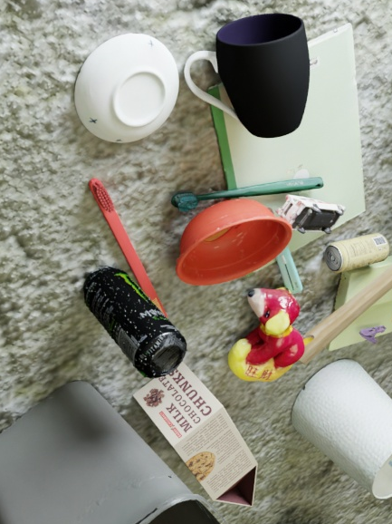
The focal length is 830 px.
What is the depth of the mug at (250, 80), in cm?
79.1
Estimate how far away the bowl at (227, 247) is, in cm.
87.8
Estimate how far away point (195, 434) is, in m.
0.98
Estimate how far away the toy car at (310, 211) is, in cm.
94.9
